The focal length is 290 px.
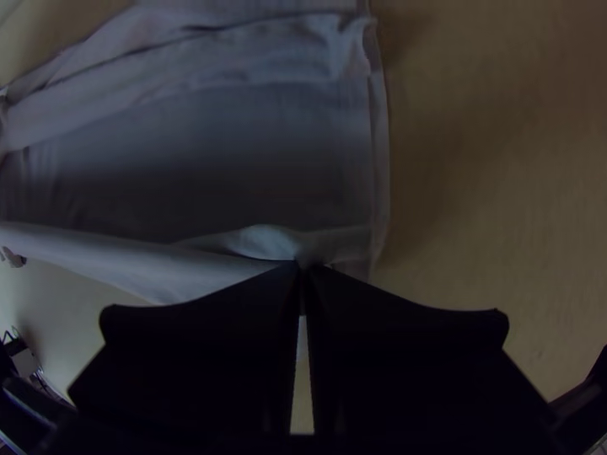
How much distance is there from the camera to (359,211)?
17.7 centimetres

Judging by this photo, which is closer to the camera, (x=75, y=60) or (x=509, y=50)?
(x=509, y=50)

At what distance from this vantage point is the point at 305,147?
174mm

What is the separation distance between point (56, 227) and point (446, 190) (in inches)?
13.94

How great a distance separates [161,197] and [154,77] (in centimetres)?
8.8

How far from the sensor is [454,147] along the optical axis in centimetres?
16.1

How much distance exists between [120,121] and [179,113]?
0.06 m

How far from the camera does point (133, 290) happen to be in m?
0.20

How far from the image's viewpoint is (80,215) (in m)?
0.22

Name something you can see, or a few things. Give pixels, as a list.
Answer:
- t-shirt (146, 262)

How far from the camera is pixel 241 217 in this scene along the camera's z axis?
19.0 centimetres

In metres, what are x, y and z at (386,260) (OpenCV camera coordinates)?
(0.054, 0.022, 0.183)

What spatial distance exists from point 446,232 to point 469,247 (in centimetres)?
2.2

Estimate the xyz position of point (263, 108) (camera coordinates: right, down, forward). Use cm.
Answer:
(-2.6, -7.5, 17.2)

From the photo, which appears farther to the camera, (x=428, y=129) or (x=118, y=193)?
(x=118, y=193)

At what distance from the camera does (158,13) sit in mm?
146

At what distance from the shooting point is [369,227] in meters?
0.18

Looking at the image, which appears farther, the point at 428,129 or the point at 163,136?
the point at 163,136
